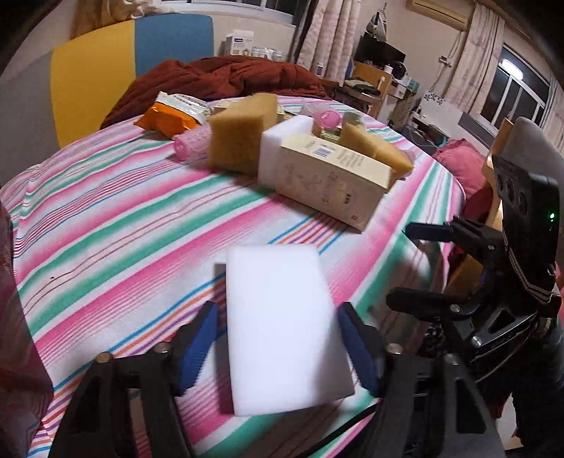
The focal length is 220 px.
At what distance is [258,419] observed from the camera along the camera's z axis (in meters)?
0.09

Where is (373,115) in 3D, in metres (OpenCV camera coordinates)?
(0.965, -1.309, 1.728)

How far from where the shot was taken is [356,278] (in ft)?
0.55

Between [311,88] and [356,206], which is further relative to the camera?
[311,88]

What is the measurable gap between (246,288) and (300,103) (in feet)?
1.92

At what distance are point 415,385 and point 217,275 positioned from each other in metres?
0.13

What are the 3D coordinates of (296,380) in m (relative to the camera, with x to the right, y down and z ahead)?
(0.010, 0.065, 0.091)

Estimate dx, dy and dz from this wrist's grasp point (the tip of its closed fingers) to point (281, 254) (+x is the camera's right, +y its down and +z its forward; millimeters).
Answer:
(3, -30, 5)

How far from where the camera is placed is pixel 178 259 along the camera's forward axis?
14.4 centimetres

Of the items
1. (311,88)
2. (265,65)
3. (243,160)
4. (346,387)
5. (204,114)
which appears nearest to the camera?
(346,387)

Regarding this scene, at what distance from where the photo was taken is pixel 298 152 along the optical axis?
176mm

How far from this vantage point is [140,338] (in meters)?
0.10

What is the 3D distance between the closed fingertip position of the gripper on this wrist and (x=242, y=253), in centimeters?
3.7

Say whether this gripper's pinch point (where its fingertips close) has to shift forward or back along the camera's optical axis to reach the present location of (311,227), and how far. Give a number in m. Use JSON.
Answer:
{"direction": "forward", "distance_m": 0.065}

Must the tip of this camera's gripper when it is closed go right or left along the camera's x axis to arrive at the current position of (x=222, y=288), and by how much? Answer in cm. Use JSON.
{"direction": "left", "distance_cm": 3.6}

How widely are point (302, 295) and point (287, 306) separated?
0.01 meters

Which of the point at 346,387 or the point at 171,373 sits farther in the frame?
the point at 346,387

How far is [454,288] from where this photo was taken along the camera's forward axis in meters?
0.12

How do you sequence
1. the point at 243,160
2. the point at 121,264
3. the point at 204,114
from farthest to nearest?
the point at 204,114, the point at 243,160, the point at 121,264

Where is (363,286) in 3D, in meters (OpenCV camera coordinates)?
(0.070, 0.033, 0.164)

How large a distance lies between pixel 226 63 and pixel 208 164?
46.9 centimetres

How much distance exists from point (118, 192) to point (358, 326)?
232 mm

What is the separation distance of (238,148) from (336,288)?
15.9 centimetres

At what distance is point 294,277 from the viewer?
127mm

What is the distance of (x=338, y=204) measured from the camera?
0.641 feet

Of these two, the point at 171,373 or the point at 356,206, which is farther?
the point at 356,206

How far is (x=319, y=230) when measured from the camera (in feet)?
0.64
